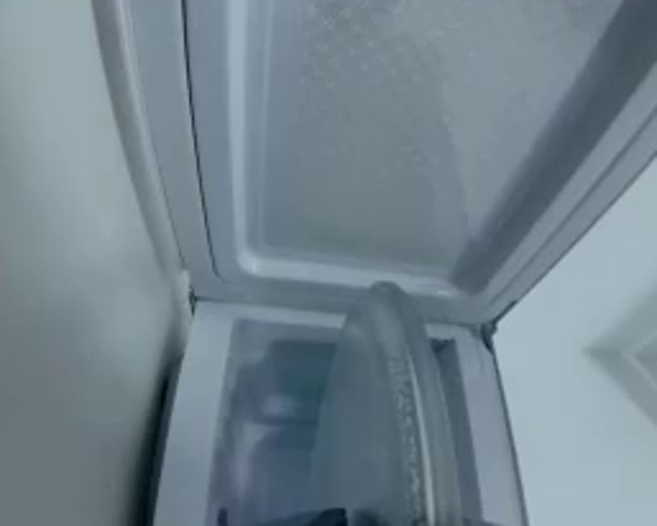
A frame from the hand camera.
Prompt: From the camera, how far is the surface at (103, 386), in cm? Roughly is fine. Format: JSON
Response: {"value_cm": 18}

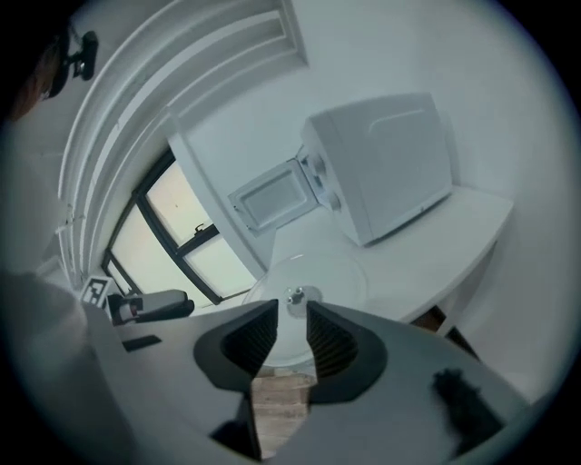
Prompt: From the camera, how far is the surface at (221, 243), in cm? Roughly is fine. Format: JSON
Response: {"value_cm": 121}

